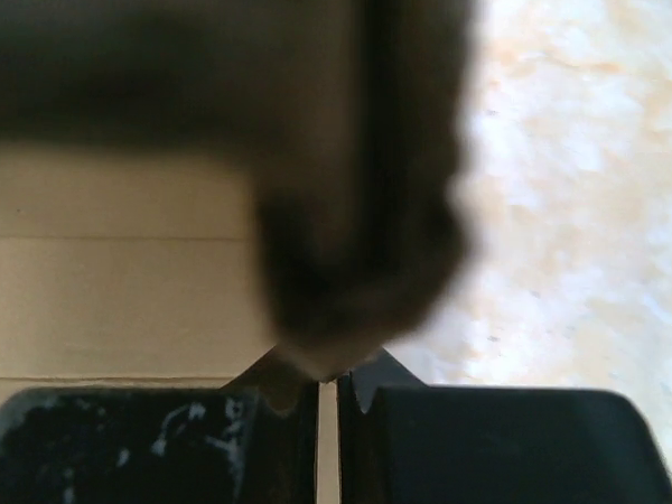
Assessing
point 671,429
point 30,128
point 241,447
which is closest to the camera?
point 241,447

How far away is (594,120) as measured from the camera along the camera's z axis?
0.217m

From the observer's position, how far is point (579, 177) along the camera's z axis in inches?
8.28

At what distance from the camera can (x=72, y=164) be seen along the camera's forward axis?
0.682ft

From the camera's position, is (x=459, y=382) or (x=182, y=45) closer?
(x=459, y=382)

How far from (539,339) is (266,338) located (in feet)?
0.396

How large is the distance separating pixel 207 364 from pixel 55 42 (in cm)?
17.6

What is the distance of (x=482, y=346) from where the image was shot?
0.625ft

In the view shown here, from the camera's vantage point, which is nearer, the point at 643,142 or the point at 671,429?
the point at 671,429

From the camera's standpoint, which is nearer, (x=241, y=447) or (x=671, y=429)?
(x=241, y=447)

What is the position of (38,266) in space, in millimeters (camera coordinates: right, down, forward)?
(-134, 6, 196)

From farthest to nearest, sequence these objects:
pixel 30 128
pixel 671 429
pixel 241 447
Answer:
pixel 30 128 → pixel 671 429 → pixel 241 447

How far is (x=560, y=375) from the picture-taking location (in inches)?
7.43

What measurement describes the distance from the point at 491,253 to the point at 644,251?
74mm

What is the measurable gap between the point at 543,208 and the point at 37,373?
0.238m

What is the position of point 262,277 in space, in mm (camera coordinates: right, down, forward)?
(-33, 11, 196)

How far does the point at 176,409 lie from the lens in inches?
1.29

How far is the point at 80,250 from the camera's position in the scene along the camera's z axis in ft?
0.651

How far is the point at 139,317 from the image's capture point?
0.192 metres

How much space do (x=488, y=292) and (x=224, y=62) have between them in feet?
0.550

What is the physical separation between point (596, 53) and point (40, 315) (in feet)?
0.975

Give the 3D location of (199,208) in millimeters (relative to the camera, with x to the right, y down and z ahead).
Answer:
(-63, -20, 203)

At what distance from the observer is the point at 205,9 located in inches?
8.71
